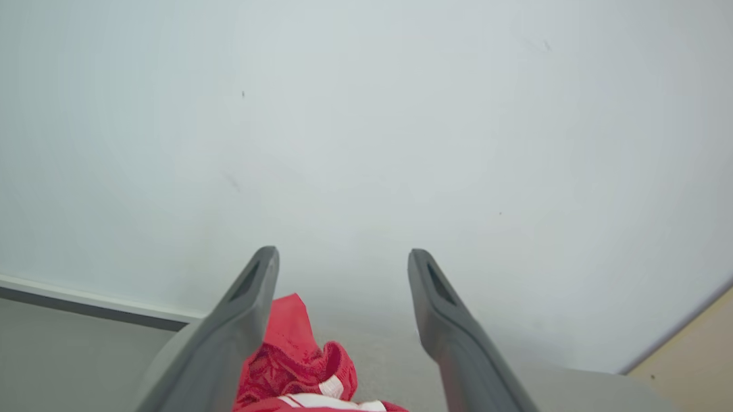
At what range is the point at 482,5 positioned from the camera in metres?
0.435

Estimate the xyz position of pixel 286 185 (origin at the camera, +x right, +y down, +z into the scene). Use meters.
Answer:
(-0.126, -0.032, 0.516)

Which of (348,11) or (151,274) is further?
(151,274)

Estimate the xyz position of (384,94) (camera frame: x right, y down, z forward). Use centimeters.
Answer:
(2.2, -15.1, 46.9)

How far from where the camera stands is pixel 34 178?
1.574 feet

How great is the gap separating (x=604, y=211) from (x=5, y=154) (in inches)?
37.78

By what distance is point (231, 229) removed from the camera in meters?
0.542

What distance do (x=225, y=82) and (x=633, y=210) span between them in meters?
0.681

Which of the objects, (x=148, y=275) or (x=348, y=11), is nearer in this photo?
(x=348, y=11)

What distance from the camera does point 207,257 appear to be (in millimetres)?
563

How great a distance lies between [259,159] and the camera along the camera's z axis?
1.625 feet

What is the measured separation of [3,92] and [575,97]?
80.2cm

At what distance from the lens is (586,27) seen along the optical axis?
45.4 cm

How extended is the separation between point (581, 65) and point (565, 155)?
12.5 cm

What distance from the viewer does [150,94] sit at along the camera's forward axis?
0.448m

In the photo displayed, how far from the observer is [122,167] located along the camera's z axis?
48.6 centimetres

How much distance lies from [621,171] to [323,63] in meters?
0.489

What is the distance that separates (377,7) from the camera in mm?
425

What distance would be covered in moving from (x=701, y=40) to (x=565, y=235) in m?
0.323

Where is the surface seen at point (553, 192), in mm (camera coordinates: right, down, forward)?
(301, -21, 555)

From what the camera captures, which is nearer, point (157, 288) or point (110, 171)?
point (110, 171)
